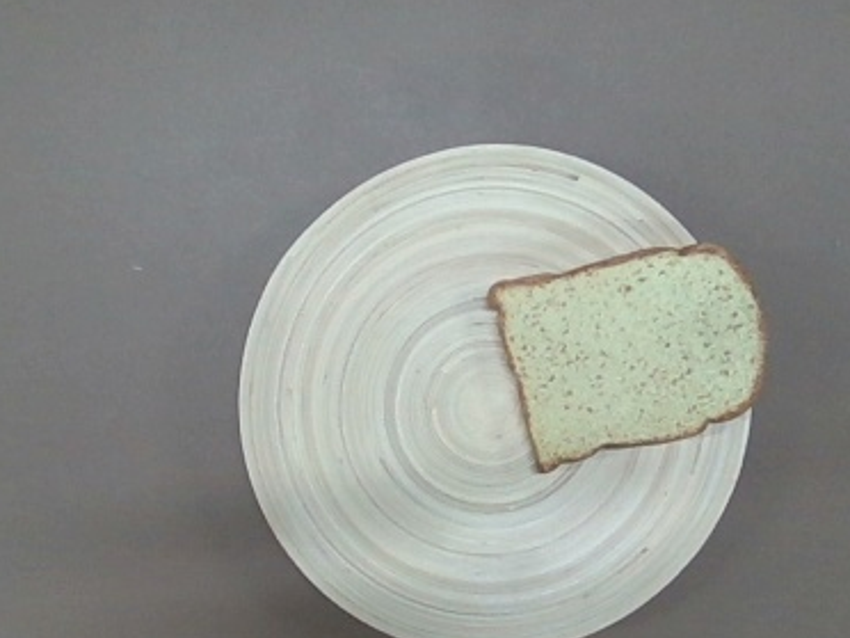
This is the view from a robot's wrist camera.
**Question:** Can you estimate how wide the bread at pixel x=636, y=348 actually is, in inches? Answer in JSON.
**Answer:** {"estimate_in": 5.4}

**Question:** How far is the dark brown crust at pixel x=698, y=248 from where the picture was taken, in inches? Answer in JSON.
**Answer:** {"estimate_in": 18.8}

